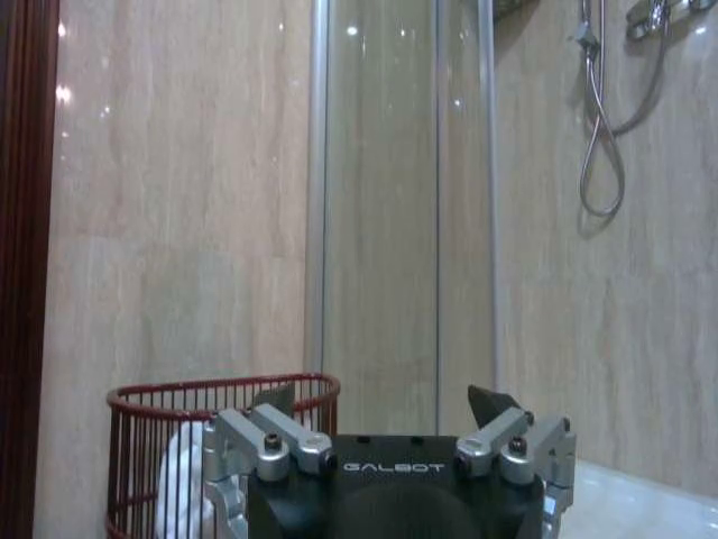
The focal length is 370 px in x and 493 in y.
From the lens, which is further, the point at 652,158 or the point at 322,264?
the point at 652,158

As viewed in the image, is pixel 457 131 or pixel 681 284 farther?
pixel 681 284

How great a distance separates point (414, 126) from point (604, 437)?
97.9 cm

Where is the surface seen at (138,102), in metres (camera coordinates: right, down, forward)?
(-0.425, -0.245, 0.675)

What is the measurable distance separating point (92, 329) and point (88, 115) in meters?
0.278

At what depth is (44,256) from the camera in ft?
1.871

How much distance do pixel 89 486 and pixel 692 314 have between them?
1432mm

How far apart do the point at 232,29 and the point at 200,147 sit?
22.0 centimetres

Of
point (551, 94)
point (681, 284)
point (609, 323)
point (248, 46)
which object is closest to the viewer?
point (248, 46)

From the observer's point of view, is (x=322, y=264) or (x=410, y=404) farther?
(x=322, y=264)

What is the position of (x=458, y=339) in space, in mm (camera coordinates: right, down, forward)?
(154, 78, 609)

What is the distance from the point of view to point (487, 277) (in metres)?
0.591

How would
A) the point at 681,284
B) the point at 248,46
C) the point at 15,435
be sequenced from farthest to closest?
1. the point at 681,284
2. the point at 248,46
3. the point at 15,435

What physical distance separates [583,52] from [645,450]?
967 millimetres

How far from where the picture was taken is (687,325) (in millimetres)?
1009

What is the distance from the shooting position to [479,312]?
0.594m

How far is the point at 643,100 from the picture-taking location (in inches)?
43.93

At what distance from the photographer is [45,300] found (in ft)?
1.880

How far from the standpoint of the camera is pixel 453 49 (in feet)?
2.098

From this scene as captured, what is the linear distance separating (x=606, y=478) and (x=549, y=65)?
106.3 centimetres

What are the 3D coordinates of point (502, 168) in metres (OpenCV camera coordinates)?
(0.505, -0.301, 1.352)

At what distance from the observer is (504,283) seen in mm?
1368

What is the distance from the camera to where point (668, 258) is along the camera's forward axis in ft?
3.435
